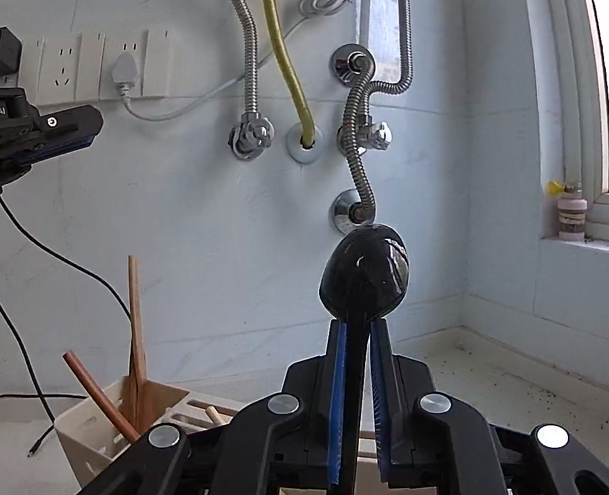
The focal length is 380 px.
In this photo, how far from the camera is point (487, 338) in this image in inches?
22.32

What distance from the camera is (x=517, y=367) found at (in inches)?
19.56

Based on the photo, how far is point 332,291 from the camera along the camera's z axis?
13.2cm

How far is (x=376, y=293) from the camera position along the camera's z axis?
0.415 ft

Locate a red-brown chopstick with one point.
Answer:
(99, 393)

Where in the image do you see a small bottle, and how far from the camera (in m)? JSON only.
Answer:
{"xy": [572, 214], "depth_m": 0.428}

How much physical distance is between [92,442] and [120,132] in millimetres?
345

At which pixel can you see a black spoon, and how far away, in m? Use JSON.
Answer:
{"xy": [365, 272], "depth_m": 0.129}

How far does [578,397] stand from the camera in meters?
0.387

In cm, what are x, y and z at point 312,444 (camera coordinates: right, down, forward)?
(0.1, 4.1, 7.2)

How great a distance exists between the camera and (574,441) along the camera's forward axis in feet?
0.183

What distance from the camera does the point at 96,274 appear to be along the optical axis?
42.2 centimetres

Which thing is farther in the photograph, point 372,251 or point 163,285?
point 163,285

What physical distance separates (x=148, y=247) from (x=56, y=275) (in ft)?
0.425

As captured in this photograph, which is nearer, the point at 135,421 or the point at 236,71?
the point at 135,421

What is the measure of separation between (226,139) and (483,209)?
405mm

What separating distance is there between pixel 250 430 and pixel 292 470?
0.039ft

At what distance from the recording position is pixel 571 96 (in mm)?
432

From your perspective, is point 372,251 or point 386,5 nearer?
point 372,251

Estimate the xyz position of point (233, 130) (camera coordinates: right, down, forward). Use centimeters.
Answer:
(-8.9, -14.1, 44.7)
